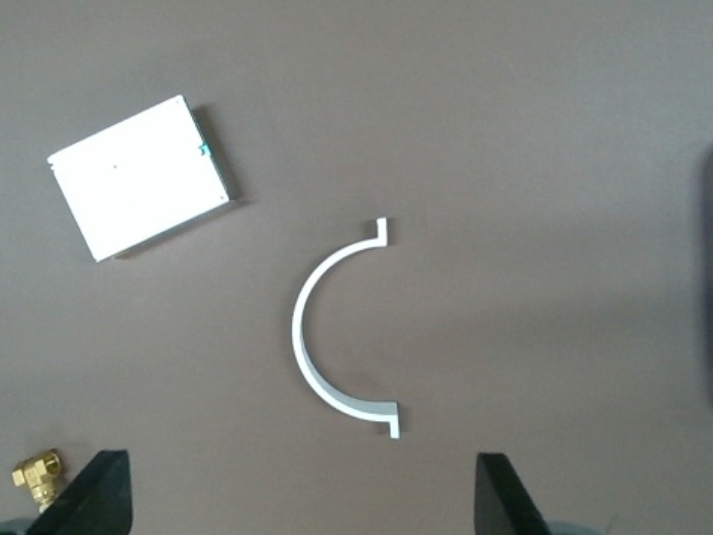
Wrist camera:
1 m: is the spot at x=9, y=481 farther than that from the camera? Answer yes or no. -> no
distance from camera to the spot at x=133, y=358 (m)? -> 0.550
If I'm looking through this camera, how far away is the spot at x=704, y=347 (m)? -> 0.556
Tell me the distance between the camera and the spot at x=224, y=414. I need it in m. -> 0.556
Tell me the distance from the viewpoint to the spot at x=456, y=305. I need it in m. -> 0.548
